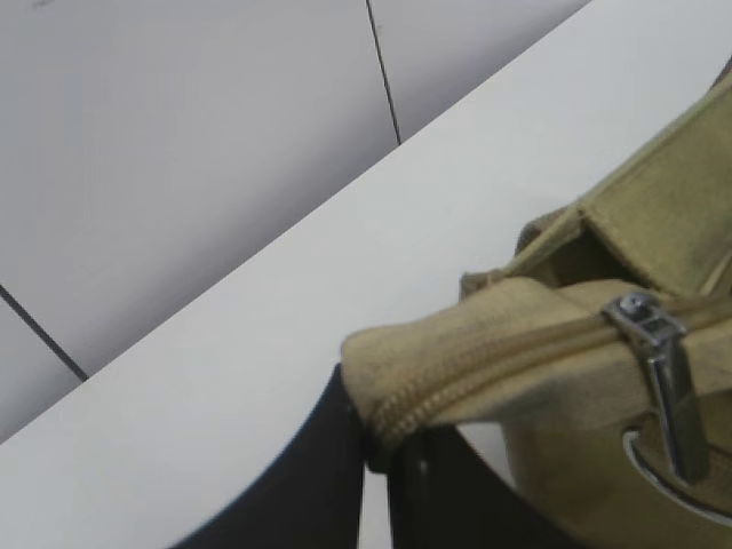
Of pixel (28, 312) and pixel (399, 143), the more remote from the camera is pixel (399, 143).
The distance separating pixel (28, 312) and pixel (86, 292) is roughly 1.6 inches.
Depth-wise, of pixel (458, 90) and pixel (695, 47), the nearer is pixel (695, 47).
